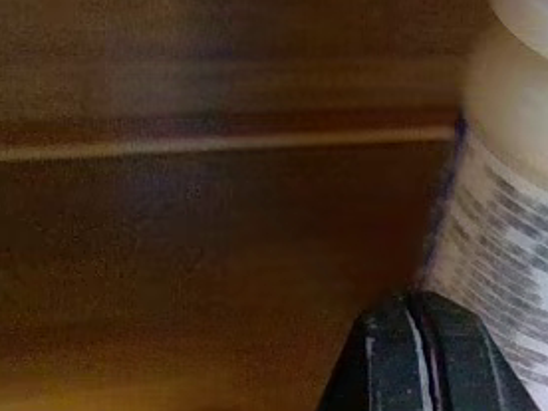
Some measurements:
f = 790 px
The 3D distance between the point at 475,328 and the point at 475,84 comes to 5 cm.
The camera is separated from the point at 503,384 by 8 cm.
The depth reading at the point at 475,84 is 12 cm.
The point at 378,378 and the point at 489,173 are 5 cm apart.
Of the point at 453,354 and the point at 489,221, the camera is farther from the point at 489,221.
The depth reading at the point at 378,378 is 8 cm.
